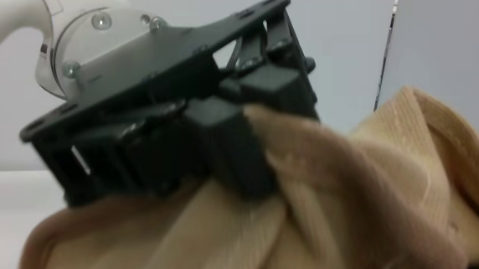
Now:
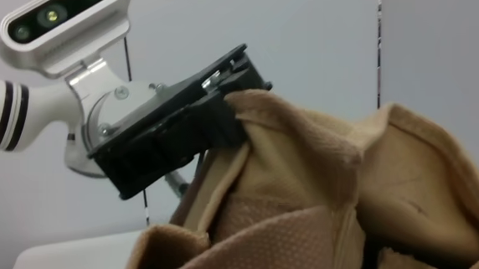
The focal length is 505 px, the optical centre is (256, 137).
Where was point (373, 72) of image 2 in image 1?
[386, 33]
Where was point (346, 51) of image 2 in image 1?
[361, 5]
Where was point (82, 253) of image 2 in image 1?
[46, 185]
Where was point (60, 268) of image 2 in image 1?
[20, 199]
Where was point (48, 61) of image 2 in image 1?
out of view
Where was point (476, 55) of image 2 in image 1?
out of view
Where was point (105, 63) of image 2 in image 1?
out of view
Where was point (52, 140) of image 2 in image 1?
[23, 58]
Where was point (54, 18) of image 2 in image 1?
out of view
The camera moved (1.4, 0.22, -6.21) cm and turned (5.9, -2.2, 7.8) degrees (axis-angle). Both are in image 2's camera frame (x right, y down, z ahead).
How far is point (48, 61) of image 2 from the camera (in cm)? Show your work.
Match in image 1: out of view, so can't triangulate
Depth by eye ≈ 32.0 cm
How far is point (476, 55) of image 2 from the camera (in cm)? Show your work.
Match in image 1: out of view, so can't triangulate
Depth by eye ≈ 64.7 cm
